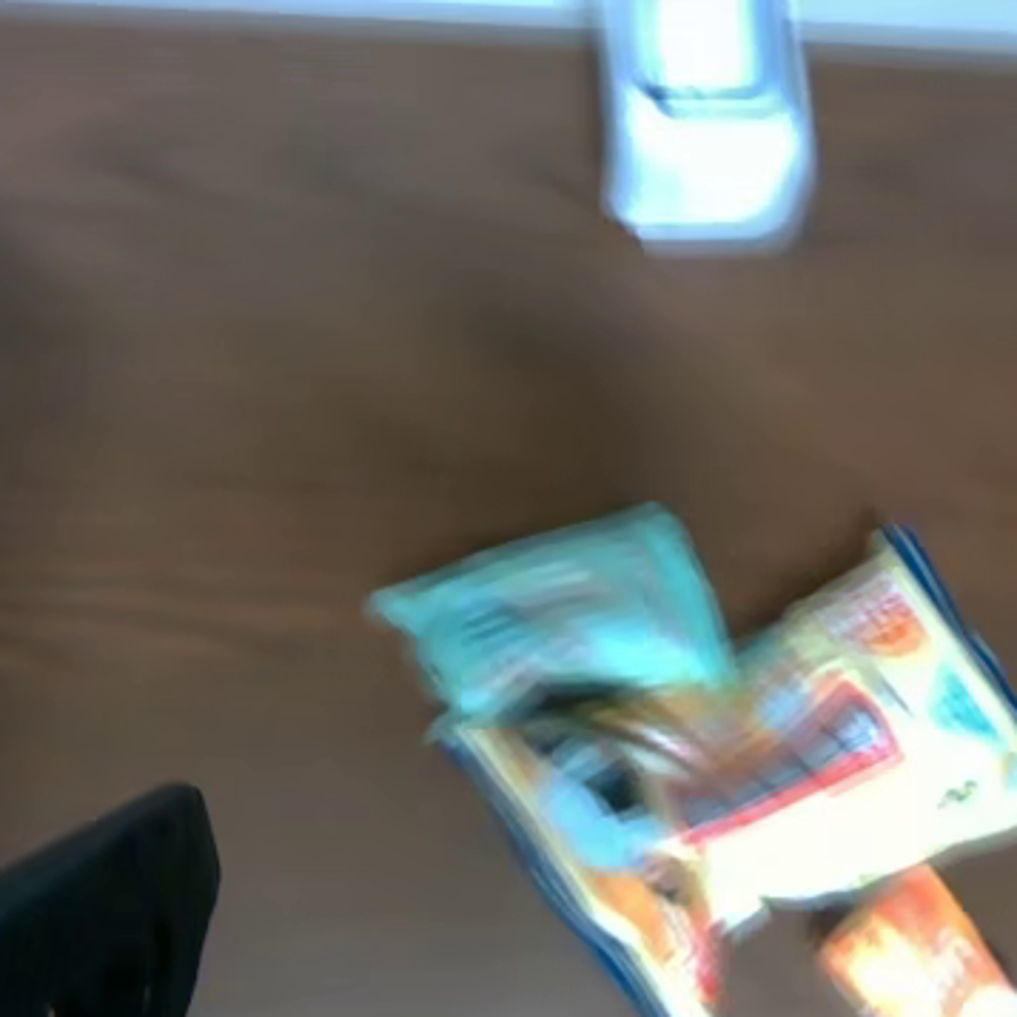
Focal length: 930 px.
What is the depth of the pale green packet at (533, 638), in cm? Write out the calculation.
Actual size ≈ 12.1 cm
Edges: (428, 669), (707, 589)
Apparent size = √((707 - 428)² + (669 - 589)²) = 290 px
Depth = focal length · actual size / apparent size = 930 · 12.1 / 290 = 38.8 cm
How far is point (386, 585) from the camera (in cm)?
38.1
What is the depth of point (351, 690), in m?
0.365
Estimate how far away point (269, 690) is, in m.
0.359
